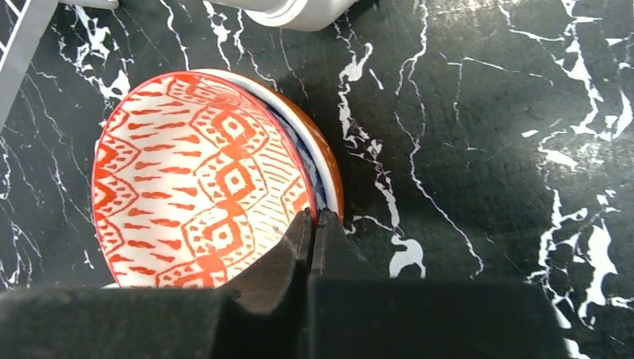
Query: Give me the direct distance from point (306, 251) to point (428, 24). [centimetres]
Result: 12.6 cm
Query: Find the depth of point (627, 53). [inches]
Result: 5.8 in
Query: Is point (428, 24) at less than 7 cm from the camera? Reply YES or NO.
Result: NO
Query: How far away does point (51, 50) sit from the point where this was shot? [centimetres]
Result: 28.5 cm
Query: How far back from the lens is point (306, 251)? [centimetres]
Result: 10.3 cm
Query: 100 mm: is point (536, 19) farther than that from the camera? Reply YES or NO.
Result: YES
